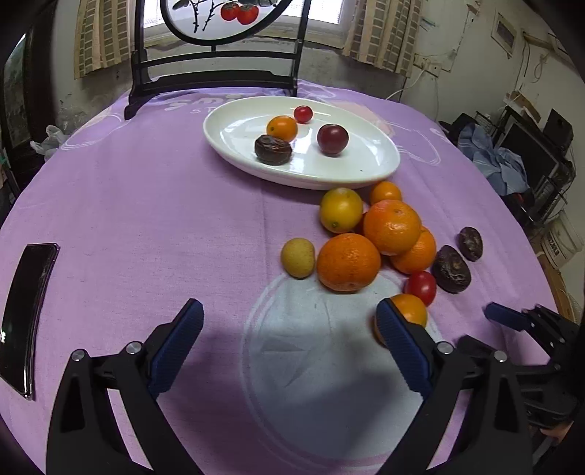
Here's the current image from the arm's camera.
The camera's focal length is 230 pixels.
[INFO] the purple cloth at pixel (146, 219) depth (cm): 17.4
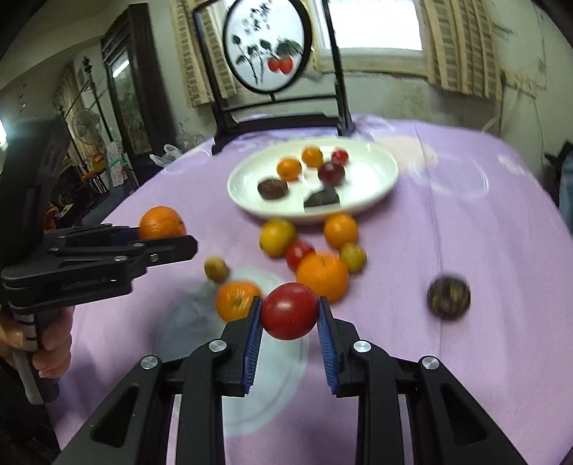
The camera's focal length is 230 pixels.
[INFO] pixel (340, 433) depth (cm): 10.9
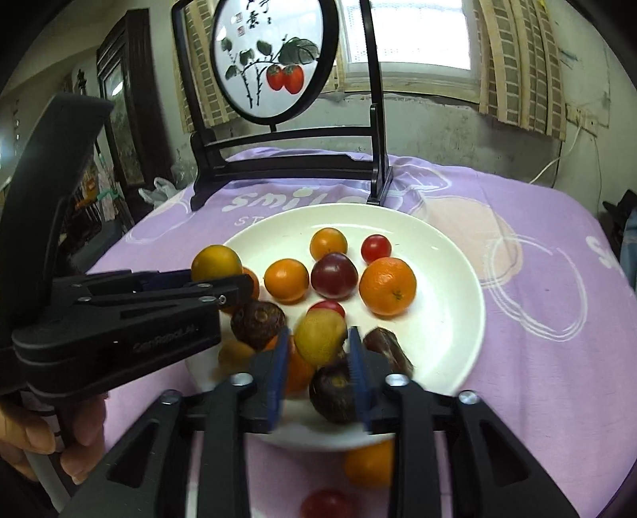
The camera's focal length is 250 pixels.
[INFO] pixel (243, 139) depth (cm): 37.2
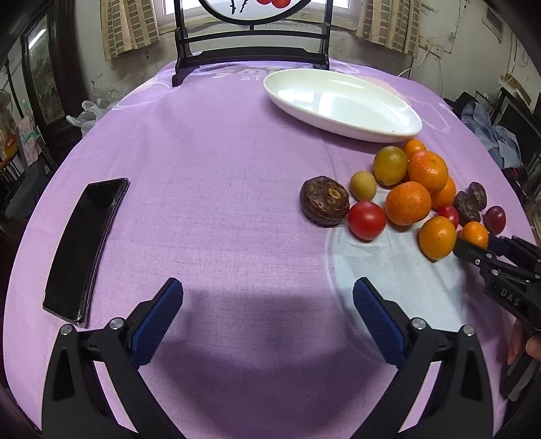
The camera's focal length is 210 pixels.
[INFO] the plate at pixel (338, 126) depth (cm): 20.0
